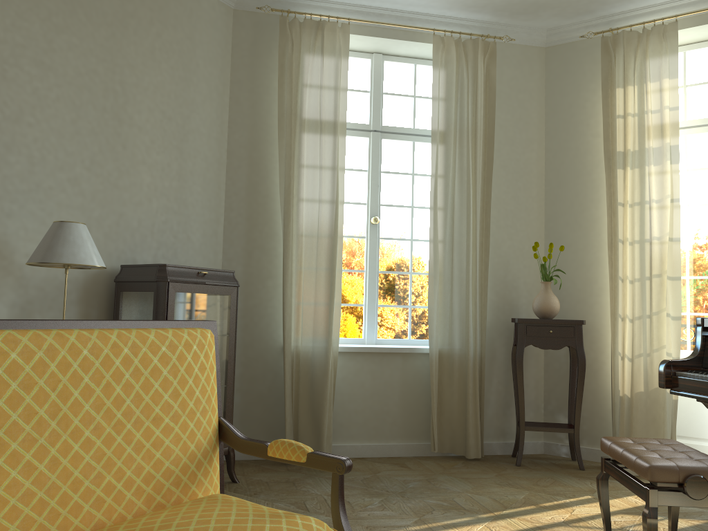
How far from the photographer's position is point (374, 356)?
4.88 m

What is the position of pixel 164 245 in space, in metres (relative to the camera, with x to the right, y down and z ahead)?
(-1.31, -0.14, 4.24)

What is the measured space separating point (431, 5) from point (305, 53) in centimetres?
110

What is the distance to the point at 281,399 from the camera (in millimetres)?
4711

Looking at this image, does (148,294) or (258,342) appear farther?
(258,342)

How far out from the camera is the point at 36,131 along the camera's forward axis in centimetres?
351

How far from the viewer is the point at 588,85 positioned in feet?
16.9

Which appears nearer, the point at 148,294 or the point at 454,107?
the point at 148,294

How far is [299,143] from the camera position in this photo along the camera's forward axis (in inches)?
185

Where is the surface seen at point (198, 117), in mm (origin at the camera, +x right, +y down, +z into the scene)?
(-1149, -1093, 4519)

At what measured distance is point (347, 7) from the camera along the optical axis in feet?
16.2

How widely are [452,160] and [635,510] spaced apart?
280 centimetres

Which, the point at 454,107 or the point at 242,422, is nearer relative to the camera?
the point at 242,422

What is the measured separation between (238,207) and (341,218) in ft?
2.64

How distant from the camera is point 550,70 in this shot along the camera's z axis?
210 inches

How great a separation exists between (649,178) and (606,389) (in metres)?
1.68

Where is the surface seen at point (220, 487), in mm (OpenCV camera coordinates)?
(-442, 738, 2037)

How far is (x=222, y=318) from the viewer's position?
3.94 meters

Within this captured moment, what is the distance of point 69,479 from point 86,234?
186 cm

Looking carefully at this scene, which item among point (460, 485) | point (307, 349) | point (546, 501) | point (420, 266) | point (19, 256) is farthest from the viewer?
point (420, 266)

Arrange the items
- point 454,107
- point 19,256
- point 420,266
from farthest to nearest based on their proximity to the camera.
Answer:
point 420,266 → point 454,107 → point 19,256

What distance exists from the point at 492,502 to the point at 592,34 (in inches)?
151

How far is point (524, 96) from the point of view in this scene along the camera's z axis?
5.30 meters
